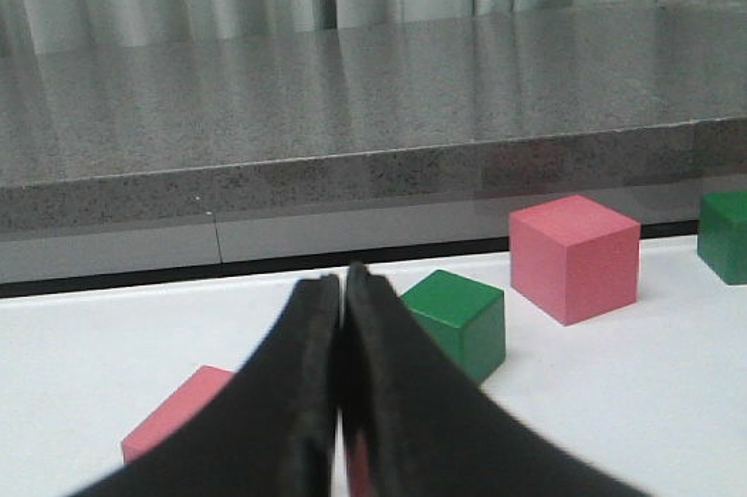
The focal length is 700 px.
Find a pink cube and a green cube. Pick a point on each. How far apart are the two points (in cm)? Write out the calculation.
Pink cube: pixel (574, 247), depth ≈ 44.4 cm
Green cube: pixel (457, 308), depth ≈ 40.2 cm
Offset in the image plane ≈ 8.6 cm
Depth offset = 44.4 − 40.2 = 4.2 cm
Total distance = √(offset in the image plane² + depth offset²) = √(8.6² + 4.2²) = 9.6 cm
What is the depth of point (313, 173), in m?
0.53
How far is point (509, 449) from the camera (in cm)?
6.3
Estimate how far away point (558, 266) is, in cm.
45.4
